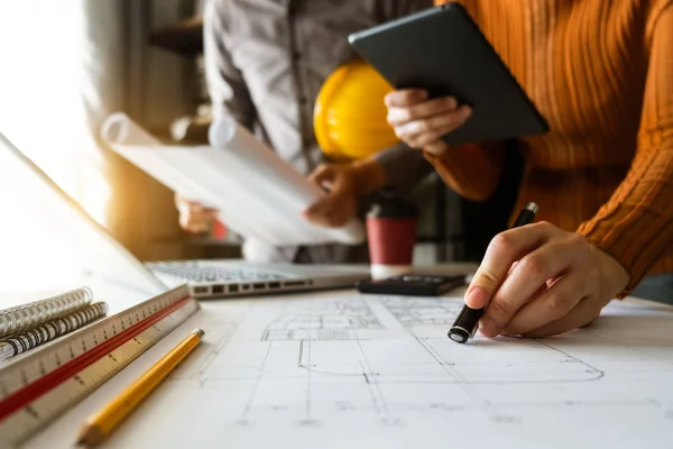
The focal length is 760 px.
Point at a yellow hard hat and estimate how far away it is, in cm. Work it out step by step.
Position in the image: (352, 112)
Edges: (350, 158), (357, 60)
Size in pixels = sqrt((357 - 350)^2 + (158 - 60)^2) = 98 px
Physical size ≈ 17.9 cm
Depth = focal length * physical size / size in pixels = 760 * 17.9 / 98 = 138.8 cm
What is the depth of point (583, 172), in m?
1.115
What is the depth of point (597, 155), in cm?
109.0
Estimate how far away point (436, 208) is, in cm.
189.5
